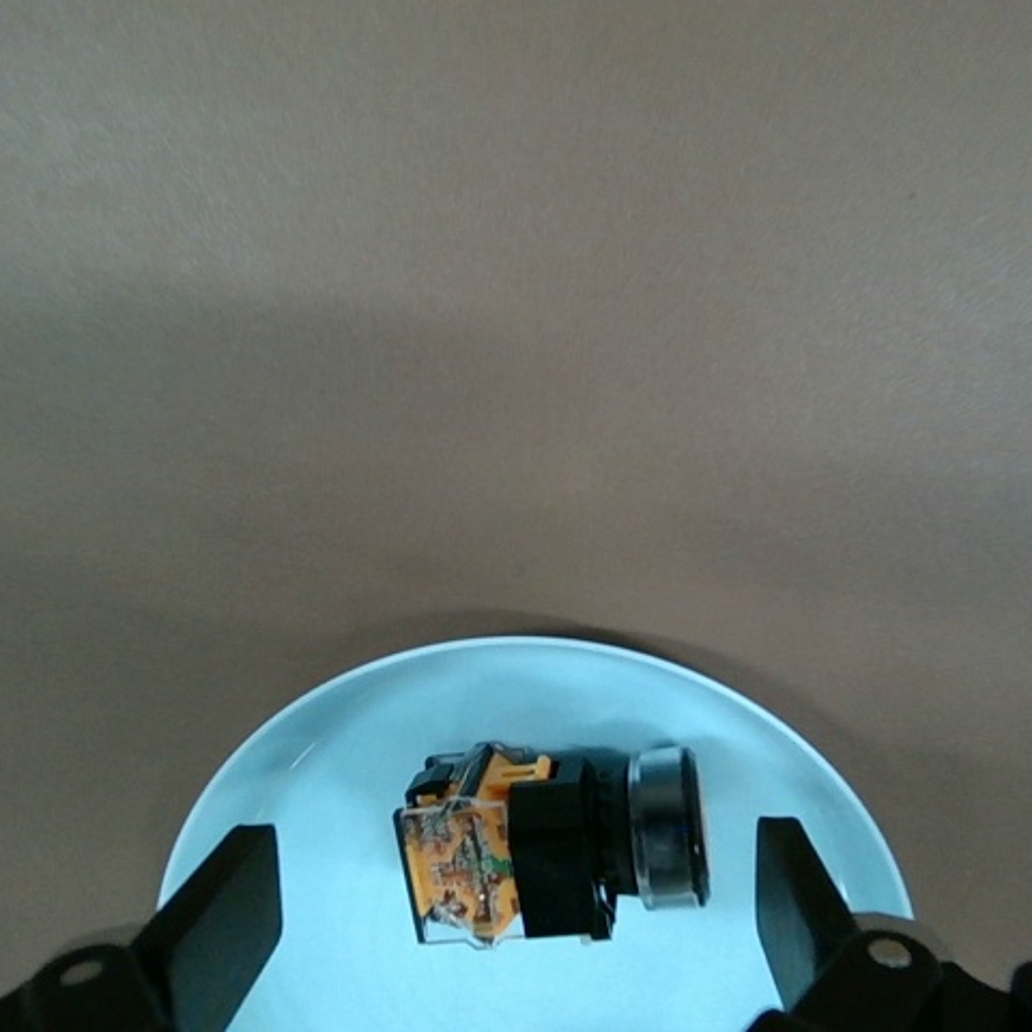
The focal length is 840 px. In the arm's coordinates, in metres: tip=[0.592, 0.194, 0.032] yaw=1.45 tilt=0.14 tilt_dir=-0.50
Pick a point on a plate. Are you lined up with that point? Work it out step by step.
Plate: at (321, 785)
Going straight down, the gripper lands at: (531, 789)
Offset right in the image ~ -0.055 m
Offset up in the image ~ -0.012 m
Image right, in the arm's axes = (cos(yaw), sin(yaw)) = (cos(1.45), sin(1.45)) = (0.121, 0.993)
Image up, in the arm's axes = (-sin(yaw), cos(yaw)) = (-0.993, 0.121)
Move = offset right * image right + offset up * image up = -0.055 * (0.121, 0.993) + (-0.012) * (-0.993, 0.121) = (0.005, -0.056) m
New position = tip + move = (0.592, 0.194) + (0.005, -0.056) = (0.597, 0.138) m
Distance to move = sqrt(0.005**2 + (-0.056)**2) = 0.056 m
Lined up (within 0.02 m)? 0.056 >= 0.02, so no
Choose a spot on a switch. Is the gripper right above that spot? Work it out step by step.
Switch: at (525, 850)
Going straight down, the gripper lands at: (531, 789)
Offset right in the image ~ -0.001 m
Offset up in the image ~ -0.011 m
Image right, in the arm's axes = (cos(yaw), sin(yaw)) = (cos(1.45), sin(1.45)) = (0.121, 0.993)
Image up, in the arm's axes = (-sin(yaw), cos(yaw)) = (-0.993, 0.121)
Move = offset right * image right + offset up * image up = -0.001 * (0.121, 0.993) + (-0.011) * (-0.993, 0.121) = (0.011, -0.002) m
New position = tip + move = (0.592, 0.194) + (0.011, -0.002) = (0.603, 0.192) m
Distance to move = sqrt(0.011**2 + (-0.002)**2) = 0.011 m
Lined up (within 0.02 m)? 0.011 < 0.02, so yes
